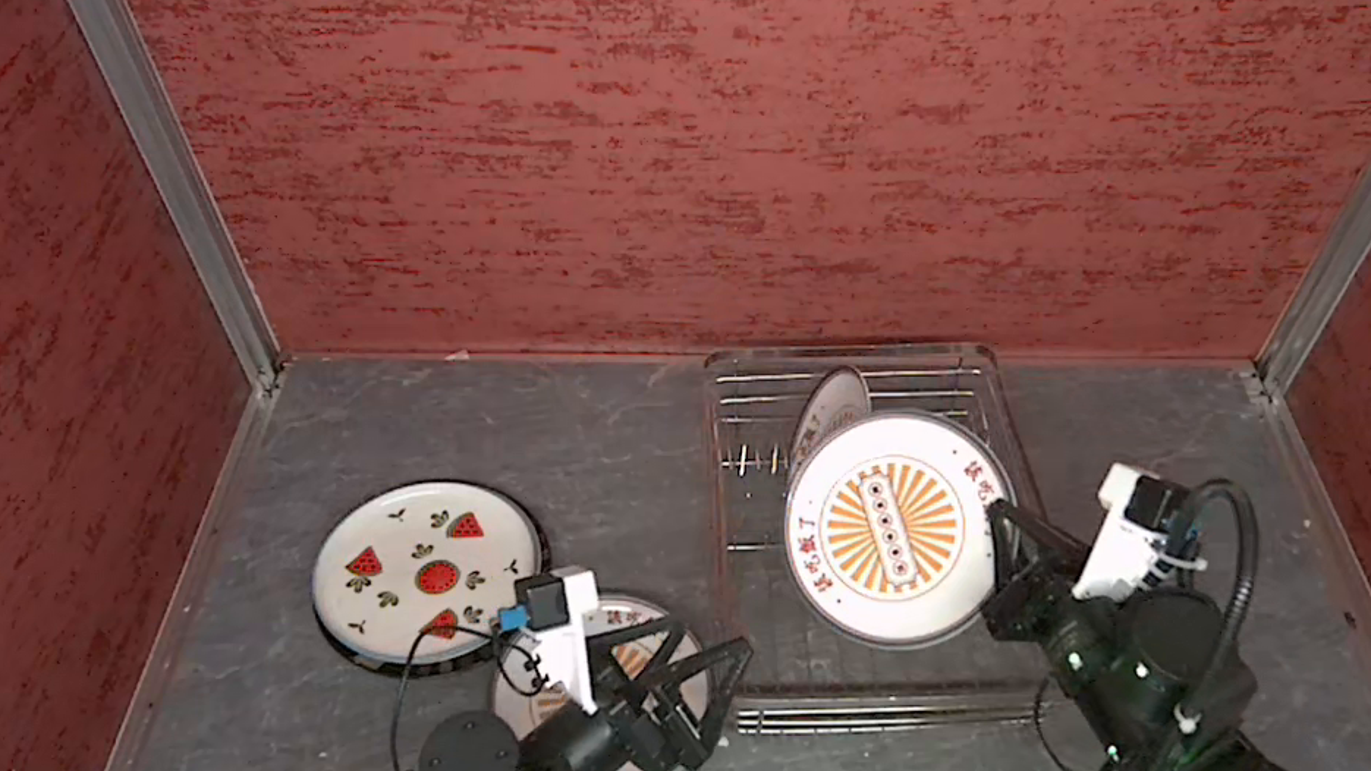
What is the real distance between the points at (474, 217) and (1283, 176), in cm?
84.4
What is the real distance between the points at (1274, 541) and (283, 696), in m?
0.991
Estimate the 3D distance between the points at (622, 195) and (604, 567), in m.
0.383
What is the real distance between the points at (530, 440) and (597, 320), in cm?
17.1
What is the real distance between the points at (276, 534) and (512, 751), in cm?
59.5
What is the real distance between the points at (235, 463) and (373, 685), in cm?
40.3
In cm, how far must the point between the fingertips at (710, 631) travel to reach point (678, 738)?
10.3
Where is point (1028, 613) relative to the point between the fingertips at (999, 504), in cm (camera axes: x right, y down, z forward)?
0.0, 6.9, -7.8
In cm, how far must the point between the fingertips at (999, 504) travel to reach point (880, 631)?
13.0
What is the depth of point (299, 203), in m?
1.115
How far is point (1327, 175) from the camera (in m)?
1.097
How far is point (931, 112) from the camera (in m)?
1.023
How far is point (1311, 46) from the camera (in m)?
0.987
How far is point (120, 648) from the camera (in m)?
0.997
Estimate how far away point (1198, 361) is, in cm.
127.6
